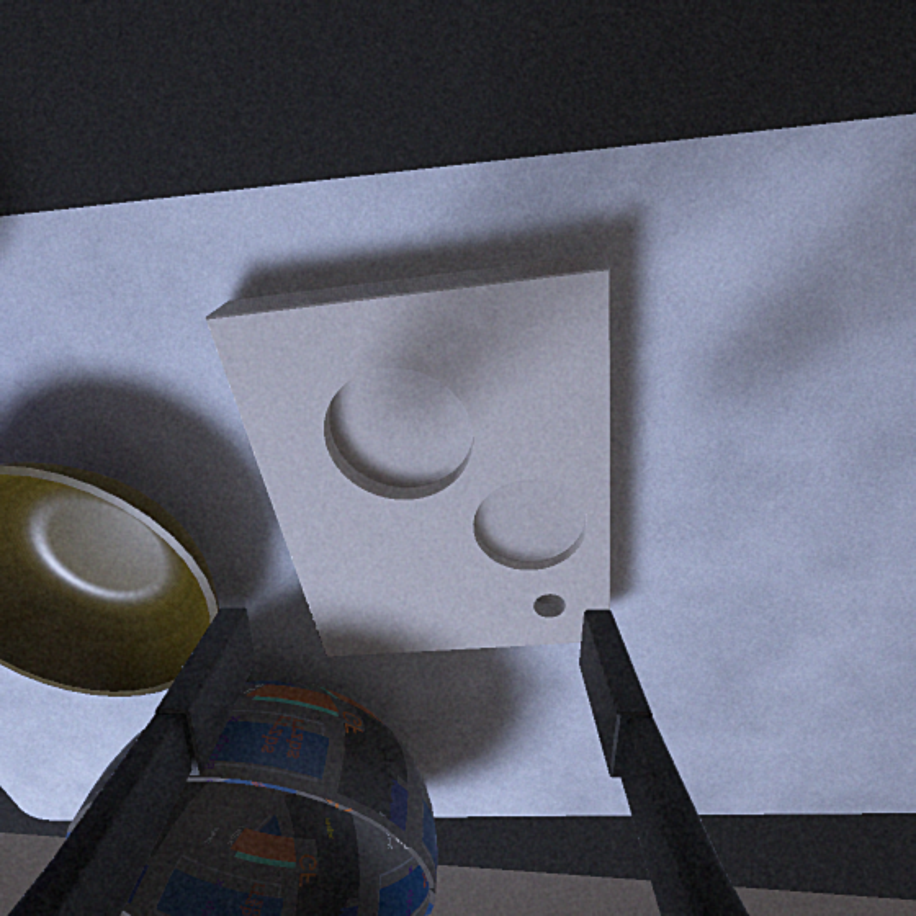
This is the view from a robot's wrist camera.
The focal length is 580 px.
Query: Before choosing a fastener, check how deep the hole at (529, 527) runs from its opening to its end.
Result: ~0.4 centimetres.
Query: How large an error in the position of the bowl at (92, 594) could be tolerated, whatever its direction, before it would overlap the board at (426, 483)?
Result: ~2.6 centimetres.
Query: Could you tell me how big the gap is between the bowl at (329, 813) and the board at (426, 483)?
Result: ~1.7 centimetres.
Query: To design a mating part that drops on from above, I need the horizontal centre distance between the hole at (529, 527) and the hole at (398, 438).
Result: ~5.0 centimetres.
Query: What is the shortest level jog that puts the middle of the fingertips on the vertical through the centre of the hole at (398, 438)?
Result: ~2.7 centimetres.
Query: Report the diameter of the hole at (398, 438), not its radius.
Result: ~4.3 centimetres.
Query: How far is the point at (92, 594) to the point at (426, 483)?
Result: ~14.3 centimetres.
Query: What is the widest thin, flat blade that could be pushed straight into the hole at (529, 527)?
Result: ~3.6 centimetres.
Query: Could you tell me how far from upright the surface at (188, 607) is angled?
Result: ~46°.
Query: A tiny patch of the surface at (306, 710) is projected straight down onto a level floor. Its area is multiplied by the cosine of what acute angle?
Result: ~68°.
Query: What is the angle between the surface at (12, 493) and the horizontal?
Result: ~42°.
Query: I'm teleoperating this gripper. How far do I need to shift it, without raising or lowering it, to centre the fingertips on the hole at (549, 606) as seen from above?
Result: ~5.5 centimetres.
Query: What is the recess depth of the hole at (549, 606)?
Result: ~0.7 centimetres.
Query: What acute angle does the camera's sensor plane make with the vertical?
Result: ~59°.
